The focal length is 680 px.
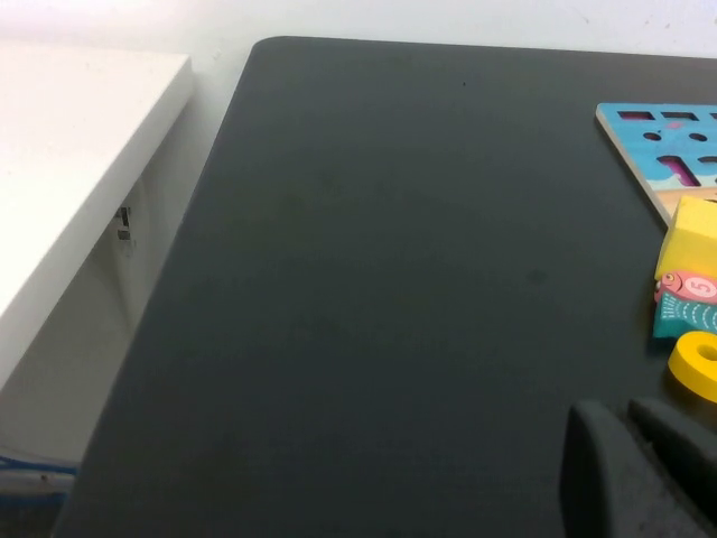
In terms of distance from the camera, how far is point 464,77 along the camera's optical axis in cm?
59.6

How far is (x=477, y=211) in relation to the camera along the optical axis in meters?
0.425

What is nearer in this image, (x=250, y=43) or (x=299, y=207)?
(x=299, y=207)

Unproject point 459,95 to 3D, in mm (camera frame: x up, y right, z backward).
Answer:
(149, 81, -565)

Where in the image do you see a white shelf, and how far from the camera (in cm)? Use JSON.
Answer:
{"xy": [66, 146], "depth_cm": 51.8}

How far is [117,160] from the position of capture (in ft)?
1.676

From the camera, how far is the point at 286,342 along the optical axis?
0.326 meters

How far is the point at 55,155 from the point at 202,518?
35.3 cm

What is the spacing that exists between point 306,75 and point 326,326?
0.321m

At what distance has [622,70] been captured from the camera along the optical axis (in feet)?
2.042

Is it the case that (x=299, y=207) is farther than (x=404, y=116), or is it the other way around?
(x=404, y=116)

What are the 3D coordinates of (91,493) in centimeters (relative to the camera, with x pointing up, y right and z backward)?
(-8.2, -10.1, -25.7)

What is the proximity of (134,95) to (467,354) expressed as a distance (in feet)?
1.358

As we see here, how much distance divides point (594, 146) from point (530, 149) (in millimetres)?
49

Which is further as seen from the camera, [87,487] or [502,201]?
[502,201]

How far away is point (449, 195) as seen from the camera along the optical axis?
438mm

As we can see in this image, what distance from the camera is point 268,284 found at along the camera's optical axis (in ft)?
1.181

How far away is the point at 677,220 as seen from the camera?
362 millimetres
